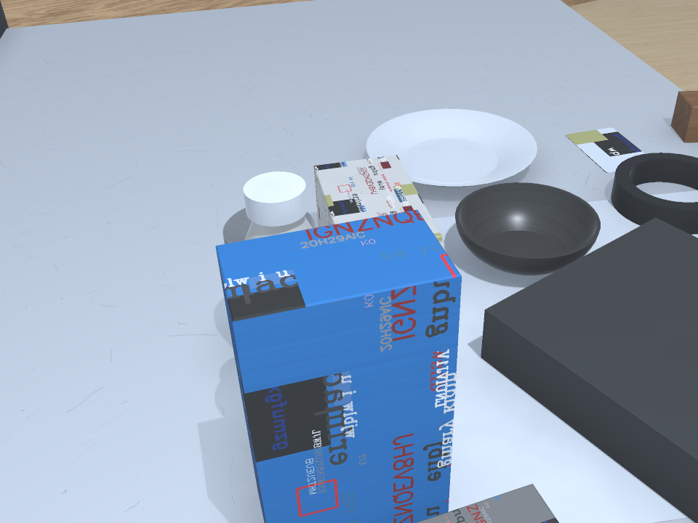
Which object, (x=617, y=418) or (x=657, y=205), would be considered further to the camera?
(x=657, y=205)

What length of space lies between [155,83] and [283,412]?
71.6 cm

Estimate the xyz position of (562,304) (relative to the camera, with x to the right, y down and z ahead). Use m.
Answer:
(0.139, 0.028, 0.493)

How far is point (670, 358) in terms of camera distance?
1.470ft

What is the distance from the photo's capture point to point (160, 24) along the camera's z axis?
1.135 m

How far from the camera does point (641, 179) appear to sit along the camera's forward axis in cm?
69.5

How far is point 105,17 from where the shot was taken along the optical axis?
8.386ft

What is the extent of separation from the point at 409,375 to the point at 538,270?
0.257 m

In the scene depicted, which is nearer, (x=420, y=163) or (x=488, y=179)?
(x=488, y=179)

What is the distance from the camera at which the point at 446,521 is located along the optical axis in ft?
1.076

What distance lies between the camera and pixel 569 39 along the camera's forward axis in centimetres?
101.3

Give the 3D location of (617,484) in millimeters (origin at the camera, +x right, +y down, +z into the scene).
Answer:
(152, 126, 430)

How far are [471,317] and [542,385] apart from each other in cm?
9.5

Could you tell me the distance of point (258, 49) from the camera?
1029 mm

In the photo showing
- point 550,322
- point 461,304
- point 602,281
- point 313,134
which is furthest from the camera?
point 313,134

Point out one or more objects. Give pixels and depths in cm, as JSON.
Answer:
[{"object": "bowl", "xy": [526, 227], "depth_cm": 63.7}, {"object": "box", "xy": [347, 368], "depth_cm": 32.2}]

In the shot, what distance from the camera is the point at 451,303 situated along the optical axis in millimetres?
317

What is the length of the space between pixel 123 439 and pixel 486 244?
320 mm
